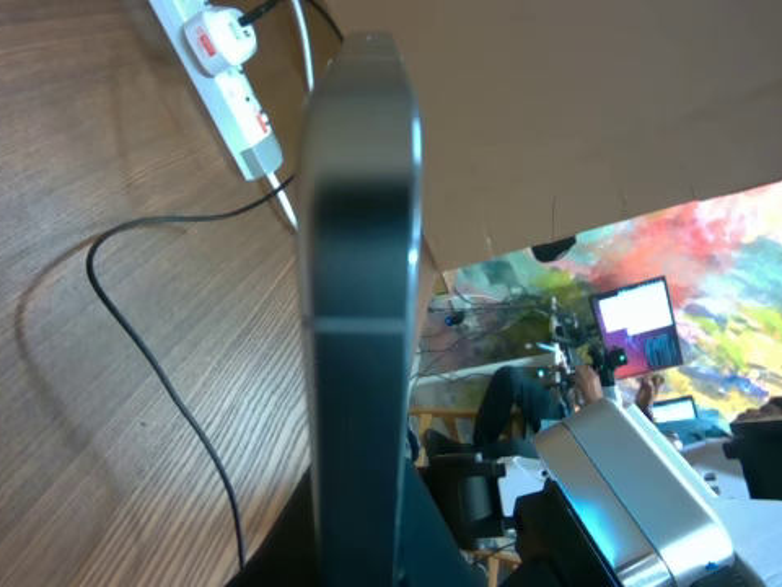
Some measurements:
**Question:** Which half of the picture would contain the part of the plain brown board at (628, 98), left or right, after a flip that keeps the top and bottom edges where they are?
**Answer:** left

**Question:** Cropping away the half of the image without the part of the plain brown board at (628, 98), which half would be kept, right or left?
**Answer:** right

